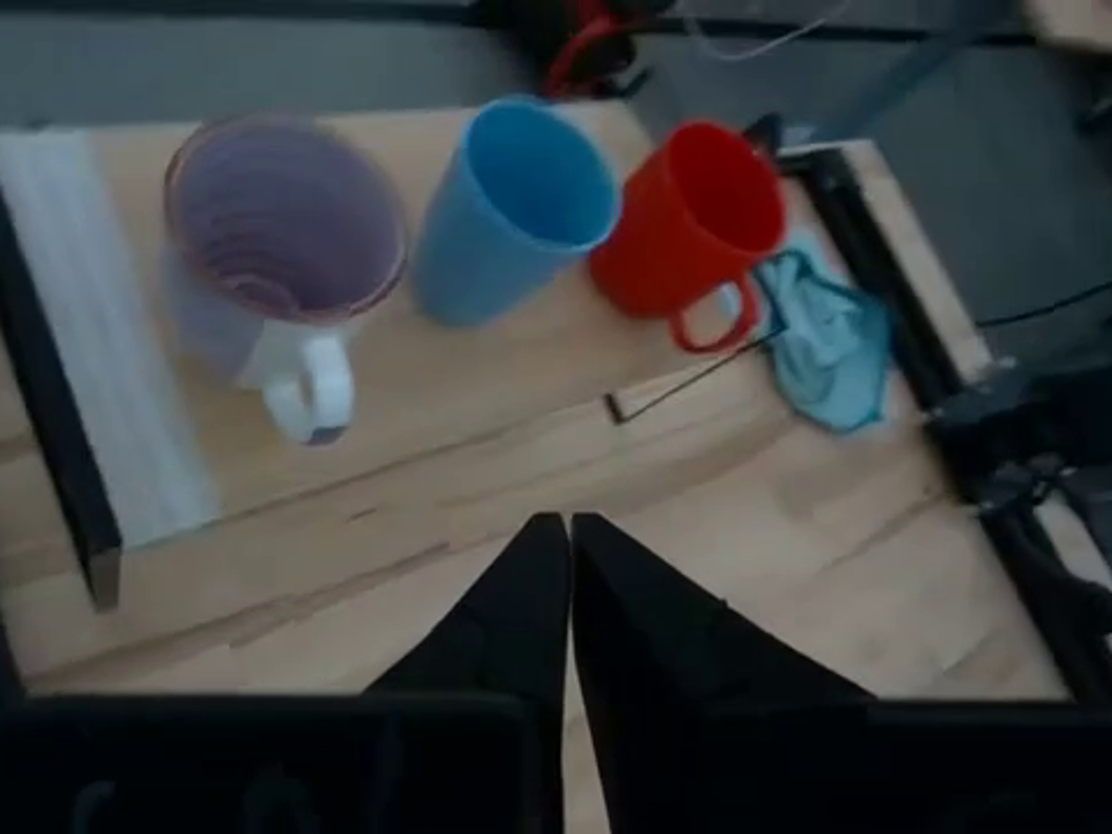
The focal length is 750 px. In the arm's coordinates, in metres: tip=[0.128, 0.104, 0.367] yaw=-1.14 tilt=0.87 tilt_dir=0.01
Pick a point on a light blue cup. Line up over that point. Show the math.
Light blue cup: at (527, 205)
Spot straight below the gripper: (225, 710)
Gap right in the picture ≈ 0.082 m
Gap up in the picture ≈ 0.226 m
Picture right, in the arm's axes = (cos(yaw), sin(yaw)) = (cos(-1.14), sin(-1.14)) = (0.418, -0.909)
Picture up, in the arm's axes = (-sin(yaw), cos(yaw)) = (0.909, 0.418)
Move = gap right × picture right + gap up × picture up = 0.082 × (0.418, -0.909) + 0.226 × (0.909, 0.418) = (0.240, 0.020) m
New position = tip + move = (0.128, 0.104) + (0.240, 0.020) = (0.368, 0.124) m
Length of the move = √(0.240² + 0.020²) = 0.241 m
Lined up before the move (within 0.02 m)? 0.241 ≥ 0.02, so no
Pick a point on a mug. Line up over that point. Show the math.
Mug: at (283, 255)
Spot straight below the gripper: (225, 710)
Gap right in the picture ≈ -0.025 m, after correcting for the viewing angle (in raw pixels, the point is right of the landing spot)
Gap up in the picture ≈ 0.184 m
Picture right, in the arm's axes = (cos(yaw), sin(yaw)) = (cos(-1.14), sin(-1.14)) = (0.418, -0.909)
Picture up, in the arm's axes = (-sin(yaw), cos(yaw)) = (0.909, 0.418)
Move = gap right × picture right + gap up × picture up = -0.025 × (0.418, -0.909) + 0.184 × (0.909, 0.418) = (0.157, 0.100) m
New position = tip + move = (0.128, 0.104) + (0.157, 0.100) = (0.285, 0.204) m
Length of the move = √(0.157² + 0.100²) = 0.186 m
Lined up before the move (within 0.02 m)? 0.186 ≥ 0.02, so no
